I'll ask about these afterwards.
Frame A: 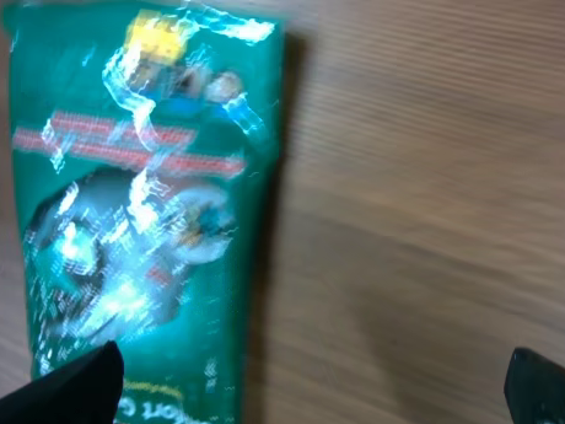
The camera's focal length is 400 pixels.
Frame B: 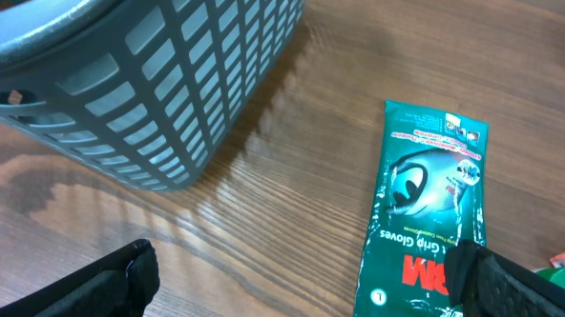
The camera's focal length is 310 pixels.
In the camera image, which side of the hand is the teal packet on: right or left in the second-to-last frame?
Left
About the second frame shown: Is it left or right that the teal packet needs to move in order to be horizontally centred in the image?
Left
